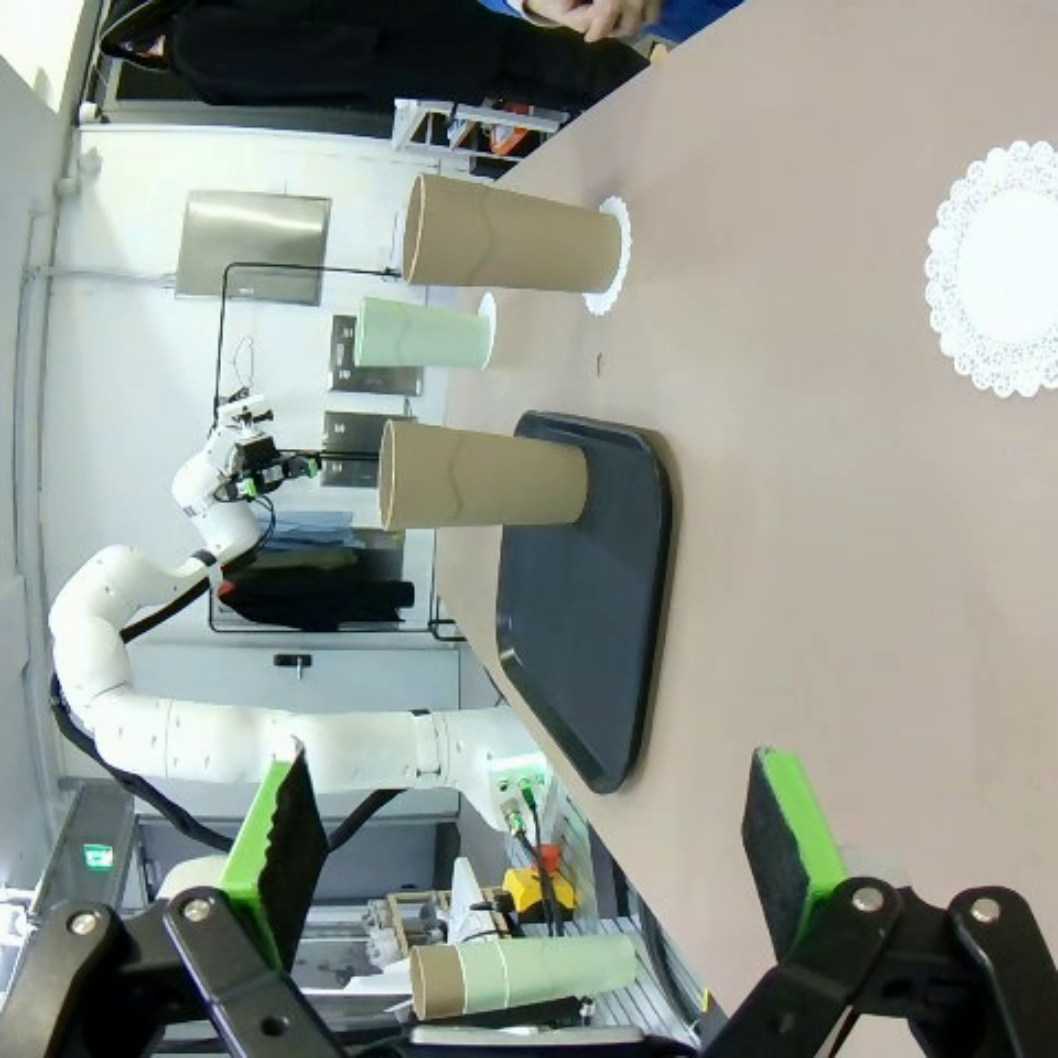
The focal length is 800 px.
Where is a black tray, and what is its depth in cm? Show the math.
Position in the image: (578, 585)
Edges: (561, 748), (600, 421)
Size in pixels = √((600 − 561)² + (748 − 421)²) = 329 px
Actual size ≈ 26.2 cm
Depth = focal length × actual size ÷ size in pixels = 800 × 26.2 ÷ 329 = 63.7 cm
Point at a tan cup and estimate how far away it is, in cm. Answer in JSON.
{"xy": [470, 232], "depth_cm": 53.3}
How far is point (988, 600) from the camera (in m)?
0.258
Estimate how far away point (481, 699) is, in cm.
439.4
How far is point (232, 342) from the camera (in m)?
3.951
